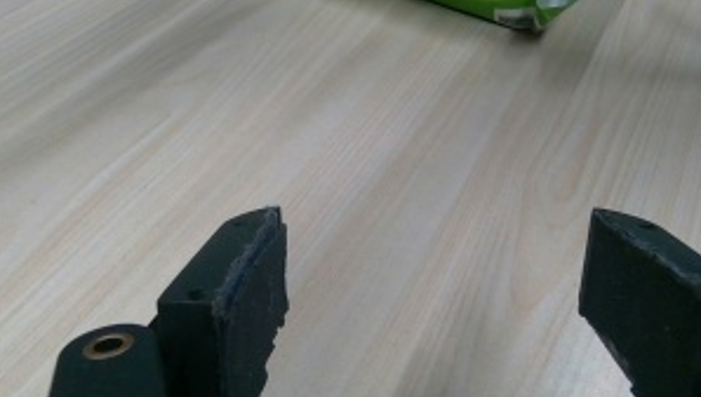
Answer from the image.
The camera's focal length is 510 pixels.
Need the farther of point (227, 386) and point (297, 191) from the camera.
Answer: Point (297, 191).
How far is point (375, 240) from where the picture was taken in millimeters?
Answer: About 180 millimeters.
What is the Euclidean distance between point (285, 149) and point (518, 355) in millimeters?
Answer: About 118 millimeters.
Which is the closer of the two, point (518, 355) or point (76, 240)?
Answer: Point (518, 355).
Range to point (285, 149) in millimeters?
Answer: About 210 millimeters.
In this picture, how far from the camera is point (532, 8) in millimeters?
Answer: About 240 millimeters.
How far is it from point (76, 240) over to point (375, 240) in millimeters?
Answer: About 104 millimeters.
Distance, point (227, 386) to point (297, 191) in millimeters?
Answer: About 127 millimeters.
